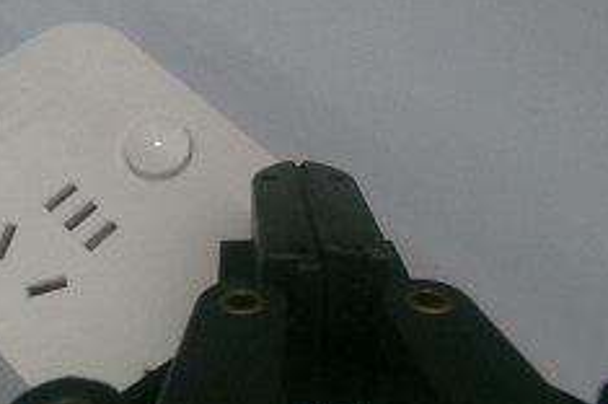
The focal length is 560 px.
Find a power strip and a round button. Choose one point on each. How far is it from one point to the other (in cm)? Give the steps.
Power strip: pixel (60, 185), depth ≈ 11.9 cm
Round button: pixel (159, 141), depth ≈ 12.4 cm
Gap across the image ≈ 2.2 cm
Depth gap = 12.4 − 11.9 = 0.5 cm
Total distance = √(gap across the image² + depth gap²) = √(2.2² + 0.5²) = 2.3 cm
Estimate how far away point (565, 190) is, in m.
0.158
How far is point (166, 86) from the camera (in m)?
0.132
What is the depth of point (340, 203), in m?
0.085
